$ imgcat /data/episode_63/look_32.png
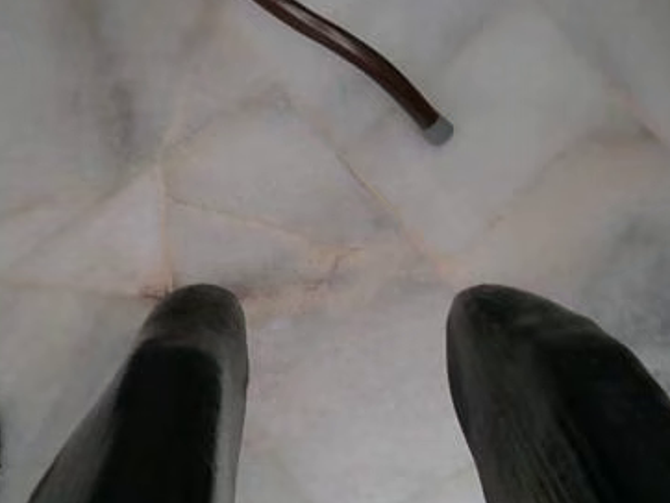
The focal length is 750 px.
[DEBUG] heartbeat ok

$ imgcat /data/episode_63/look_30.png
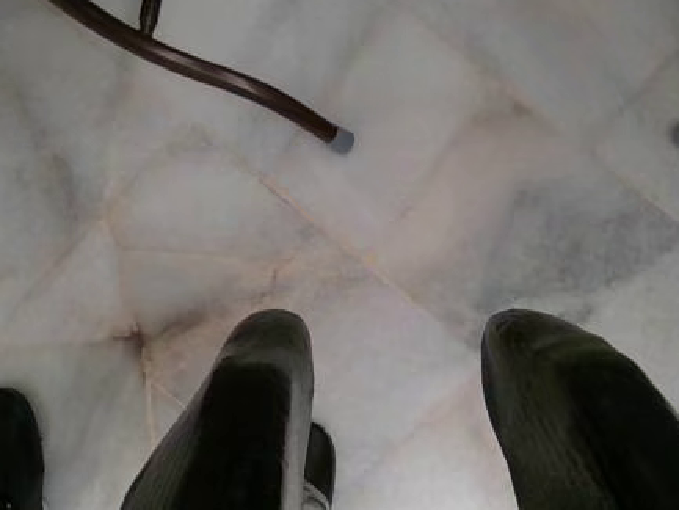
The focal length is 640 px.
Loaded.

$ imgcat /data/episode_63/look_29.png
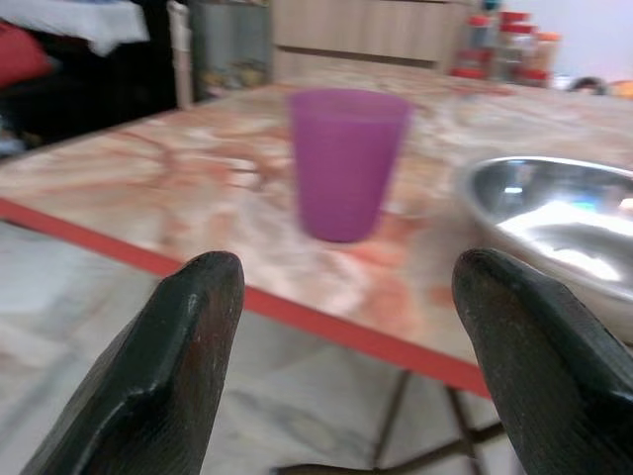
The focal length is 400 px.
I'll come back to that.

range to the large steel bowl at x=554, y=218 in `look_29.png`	26 centimetres
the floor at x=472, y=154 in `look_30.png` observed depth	71 centimetres
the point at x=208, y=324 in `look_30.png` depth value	66 centimetres
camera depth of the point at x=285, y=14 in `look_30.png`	75 centimetres
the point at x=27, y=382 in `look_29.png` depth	97 centimetres
